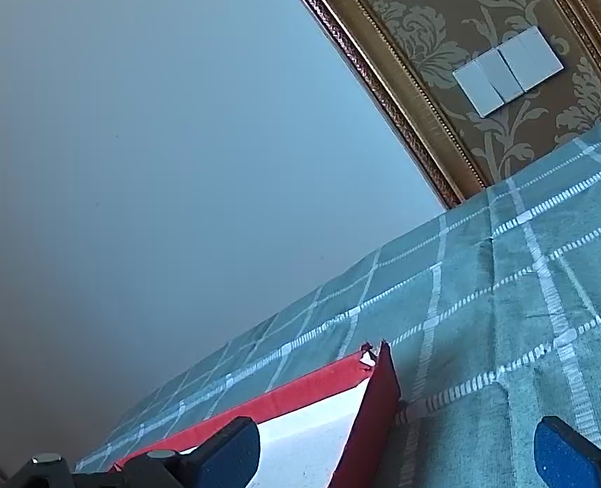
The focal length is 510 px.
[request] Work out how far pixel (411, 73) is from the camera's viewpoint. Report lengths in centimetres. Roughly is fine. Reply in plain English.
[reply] Around 78 centimetres.
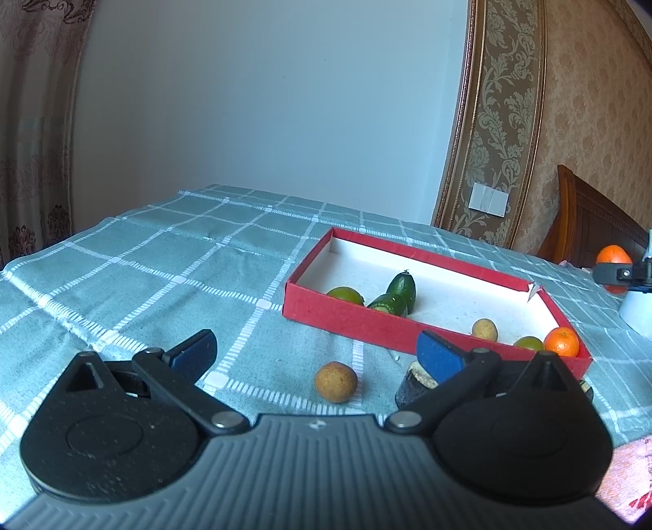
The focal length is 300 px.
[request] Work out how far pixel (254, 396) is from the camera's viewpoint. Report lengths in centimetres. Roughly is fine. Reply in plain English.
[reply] Around 17 centimetres.
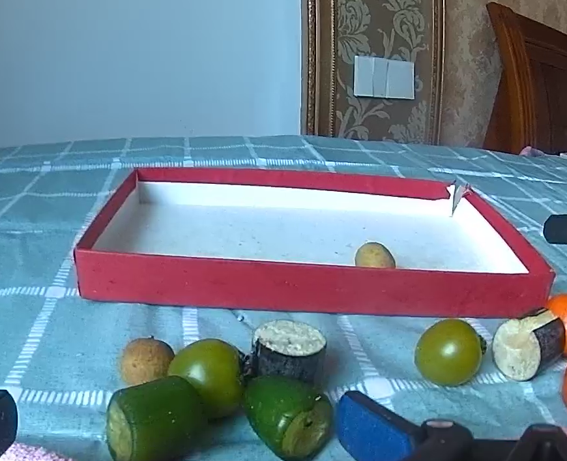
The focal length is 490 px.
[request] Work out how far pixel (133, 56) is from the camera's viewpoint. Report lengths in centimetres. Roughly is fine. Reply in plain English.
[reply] Around 86 centimetres.
